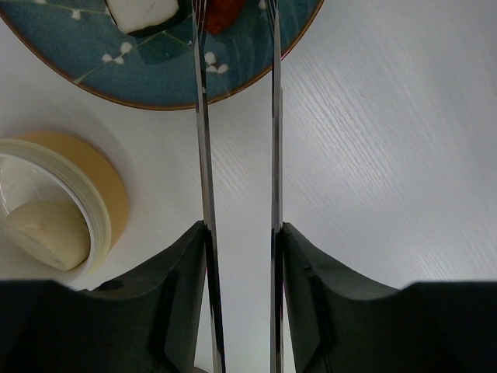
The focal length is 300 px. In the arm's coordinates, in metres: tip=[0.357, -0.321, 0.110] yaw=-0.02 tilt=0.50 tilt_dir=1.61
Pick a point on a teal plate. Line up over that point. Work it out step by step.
Teal plate: at (147, 73)
Going straight down, the gripper lands at: (251, 169)
Error right in the image ≈ -0.067 m
Error up in the image ≈ 0.071 m
Image right, in the arm's axes = (cos(yaw), sin(yaw)) = (cos(-0.02), sin(-0.02)) = (1.000, -0.020)
Image up, in the arm's axes = (-sin(yaw), cos(yaw)) = (0.020, 1.000)
Move = error right · image right + error up · image up = -0.067 · (1.000, -0.020) + 0.071 · (0.020, 1.000) = (-0.066, 0.072) m
Goal = tip + move = (0.357, -0.321) + (-0.066, 0.072) = (0.291, -0.249) m
Length of the move = √((-0.066)² + 0.072²) = 0.098 m
Lined up before the move (within 0.02 m)? 0.098 ≥ 0.02, so no
